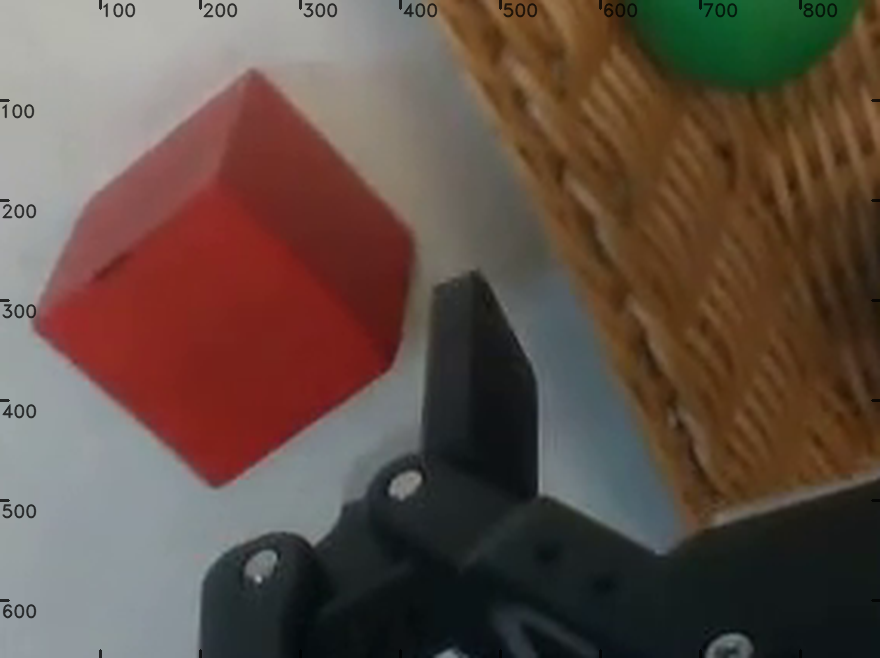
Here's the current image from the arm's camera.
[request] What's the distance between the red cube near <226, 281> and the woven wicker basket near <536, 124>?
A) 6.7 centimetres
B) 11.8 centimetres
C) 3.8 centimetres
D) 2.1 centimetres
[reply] A)
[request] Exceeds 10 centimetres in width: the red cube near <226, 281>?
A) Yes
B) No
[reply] B)
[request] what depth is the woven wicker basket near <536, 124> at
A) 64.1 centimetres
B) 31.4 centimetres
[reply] B)
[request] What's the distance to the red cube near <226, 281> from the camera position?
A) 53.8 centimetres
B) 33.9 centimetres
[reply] B)
